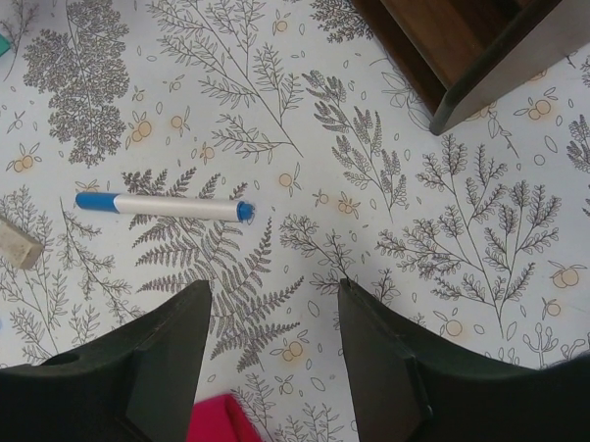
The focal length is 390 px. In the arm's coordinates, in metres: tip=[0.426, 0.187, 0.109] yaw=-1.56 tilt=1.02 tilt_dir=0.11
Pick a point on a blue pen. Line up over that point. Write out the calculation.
Blue pen: at (164, 205)
Where the gripper would land: (297, 290)
Error right in the picture ≈ -0.086 m
Error up in the picture ≈ 0.055 m
Picture right, in the arm's axes = (cos(yaw), sin(yaw)) = (cos(-1.56), sin(-1.56)) = (0.011, -1.000)
Picture up, in the arm's axes = (-sin(yaw), cos(yaw)) = (1.000, 0.011)
Move = error right × picture right + error up × picture up = -0.086 × (0.011, -1.000) + 0.055 × (1.000, 0.011) = (0.054, 0.087) m
New position = tip + move = (0.426, 0.187) + (0.054, 0.087) = (0.480, 0.274) m
Distance to move = √(0.054² + 0.087²) = 0.102 m
Lined up already (within 0.02 m)? 0.102 ≥ 0.02, so no
